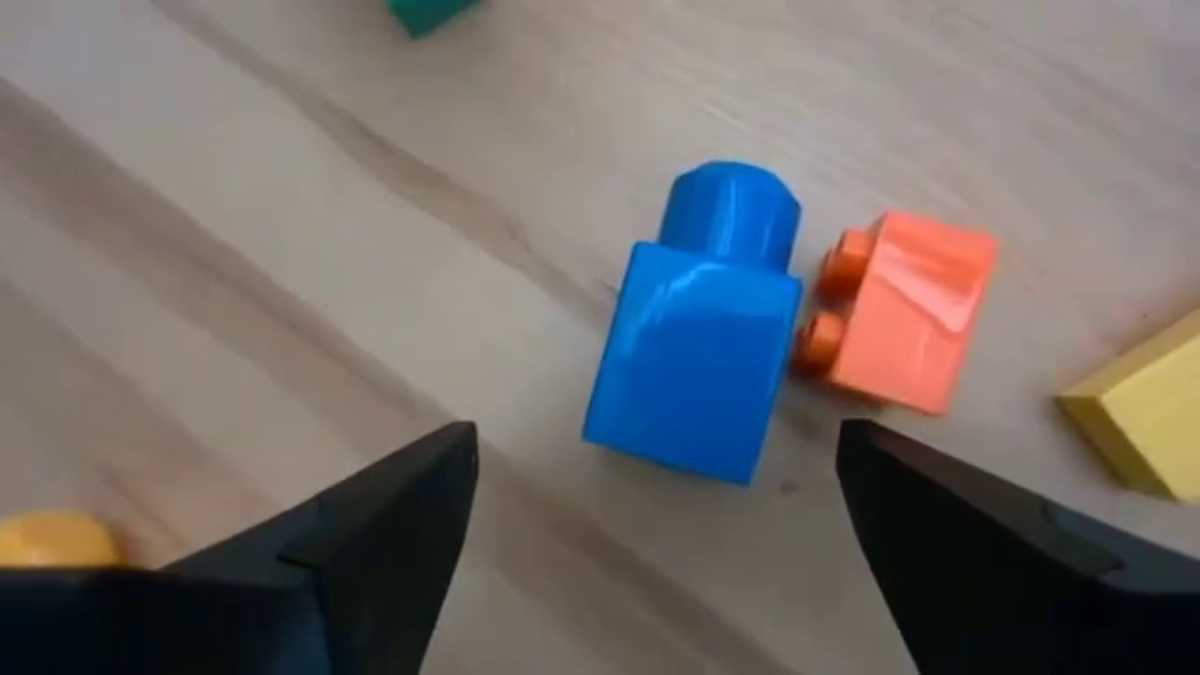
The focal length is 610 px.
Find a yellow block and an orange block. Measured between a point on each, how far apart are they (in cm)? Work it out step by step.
Yellow block: at (1142, 422), depth ≈ 11.2 cm
Orange block: at (900, 310), depth ≈ 10.5 cm
Gap across the image ≈ 5.3 cm
Depth gap = 11.2 - 10.5 = 0.7 cm
Distance = √(gap across the image² + depth gap²) = √(5.3² + 0.7²) = 5.3 cm
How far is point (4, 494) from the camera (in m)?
0.17
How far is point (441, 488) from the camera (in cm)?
8.8
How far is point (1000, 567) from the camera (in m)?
0.07
